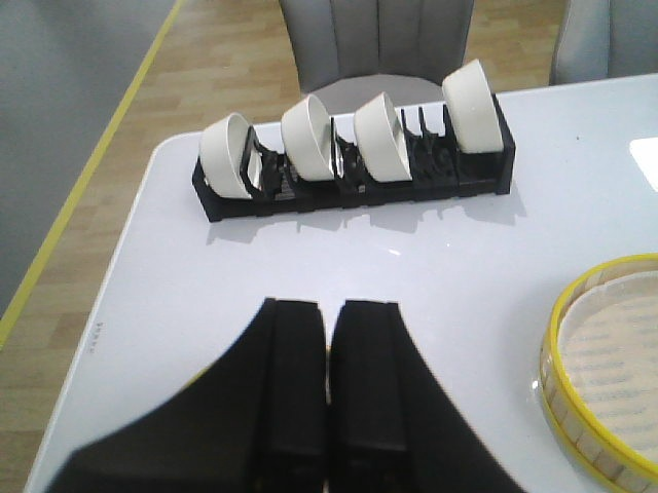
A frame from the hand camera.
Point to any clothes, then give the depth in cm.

Not in view.

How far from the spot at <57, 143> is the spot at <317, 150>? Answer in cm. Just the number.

195.6

